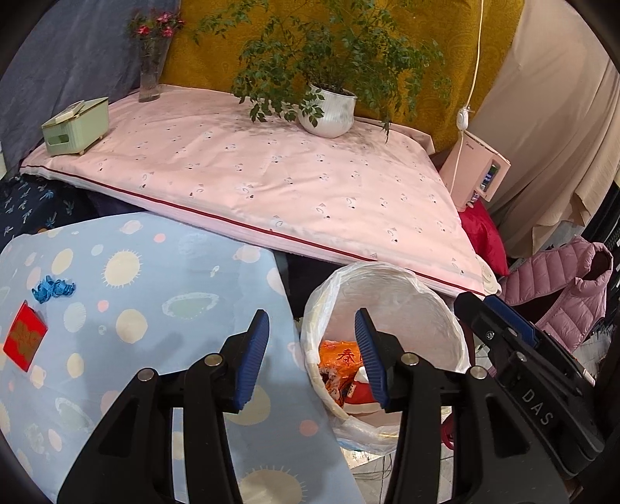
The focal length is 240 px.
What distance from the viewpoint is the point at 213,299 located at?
272mm

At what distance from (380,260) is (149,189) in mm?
387

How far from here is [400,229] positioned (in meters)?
0.404

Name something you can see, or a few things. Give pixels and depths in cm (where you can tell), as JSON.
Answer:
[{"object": "pink jacket", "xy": [562, 290]}, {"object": "potted plant", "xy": [329, 112], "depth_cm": 53.7}, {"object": "pink-covered table", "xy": [271, 182], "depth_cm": 40.1}, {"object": "flat red packet", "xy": [25, 341]}, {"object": "flower vase", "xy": [149, 78], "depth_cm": 58.6}, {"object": "blue spotted tablecloth", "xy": [154, 279], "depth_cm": 26.5}]

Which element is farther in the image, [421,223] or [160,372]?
[421,223]

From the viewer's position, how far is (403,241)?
380 mm

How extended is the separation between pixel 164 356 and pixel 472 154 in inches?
32.14

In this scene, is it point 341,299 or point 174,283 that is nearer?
point 174,283

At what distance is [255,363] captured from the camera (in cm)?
9.1

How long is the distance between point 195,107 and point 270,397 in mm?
829

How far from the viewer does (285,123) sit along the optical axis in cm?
62.2

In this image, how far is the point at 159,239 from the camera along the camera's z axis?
12.02 inches

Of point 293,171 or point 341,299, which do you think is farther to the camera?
point 293,171

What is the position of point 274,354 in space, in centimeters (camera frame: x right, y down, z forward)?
(-4.0, 11.4, 24.6)

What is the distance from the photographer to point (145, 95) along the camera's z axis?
24.66 inches

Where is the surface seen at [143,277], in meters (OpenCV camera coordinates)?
(-0.223, 0.035, 0.261)

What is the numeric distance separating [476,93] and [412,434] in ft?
2.938

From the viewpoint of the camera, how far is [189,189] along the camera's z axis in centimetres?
32.9
